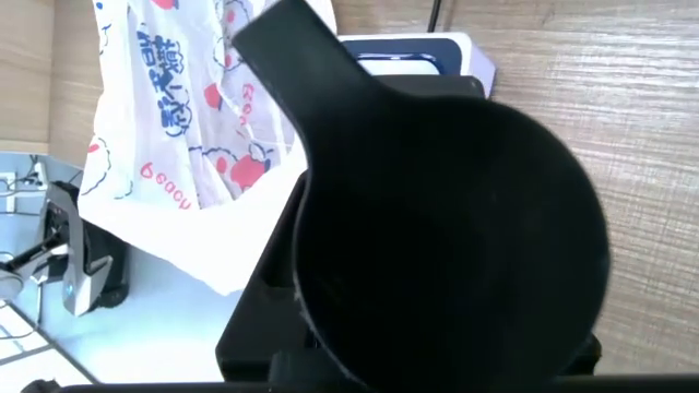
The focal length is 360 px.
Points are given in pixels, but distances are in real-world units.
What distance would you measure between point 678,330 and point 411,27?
253mm

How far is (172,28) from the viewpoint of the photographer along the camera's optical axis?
35.1cm

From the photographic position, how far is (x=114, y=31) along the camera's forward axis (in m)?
0.319

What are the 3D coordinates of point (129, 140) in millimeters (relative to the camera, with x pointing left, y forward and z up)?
(210, 342, 52)

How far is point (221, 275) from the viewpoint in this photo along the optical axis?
31.2 centimetres

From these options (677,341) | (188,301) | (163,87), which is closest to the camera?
(677,341)

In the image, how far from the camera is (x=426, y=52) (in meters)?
0.196

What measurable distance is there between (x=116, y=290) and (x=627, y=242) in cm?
210.1

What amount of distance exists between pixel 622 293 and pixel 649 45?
14.3cm

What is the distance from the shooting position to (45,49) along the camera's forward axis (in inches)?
23.11

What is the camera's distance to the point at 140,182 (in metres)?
0.349

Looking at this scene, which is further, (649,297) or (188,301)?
(188,301)

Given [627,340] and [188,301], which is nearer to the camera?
[627,340]

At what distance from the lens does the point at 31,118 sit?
59.3 cm

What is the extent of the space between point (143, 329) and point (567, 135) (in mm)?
1970

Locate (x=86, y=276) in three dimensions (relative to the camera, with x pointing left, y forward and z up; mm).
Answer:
(1252, 1695, -396)

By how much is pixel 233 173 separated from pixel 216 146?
0.116 ft

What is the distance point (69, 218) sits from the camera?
5.642ft

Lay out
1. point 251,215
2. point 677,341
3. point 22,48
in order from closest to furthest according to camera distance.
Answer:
point 677,341, point 251,215, point 22,48

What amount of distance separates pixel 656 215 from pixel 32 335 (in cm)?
327.5

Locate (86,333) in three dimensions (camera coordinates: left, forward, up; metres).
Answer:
(1.484, 2.006, -0.793)

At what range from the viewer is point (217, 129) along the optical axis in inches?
14.94

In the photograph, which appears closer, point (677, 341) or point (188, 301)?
point (677, 341)
